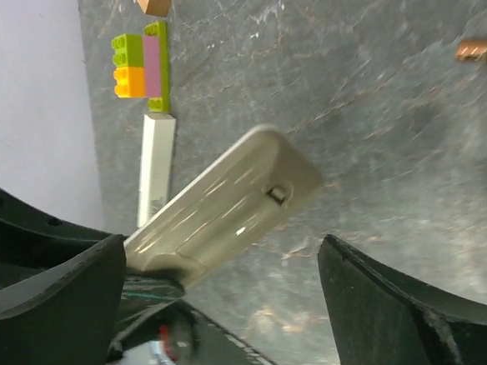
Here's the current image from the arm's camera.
Query: How far should the end effector advance along its axis to be level with the copper-topped battery? A rough figure will do.
Result: That'd be 3 in.
Query: which way to nudge the arm for the copper-topped battery, left or right
Result: Should be right.
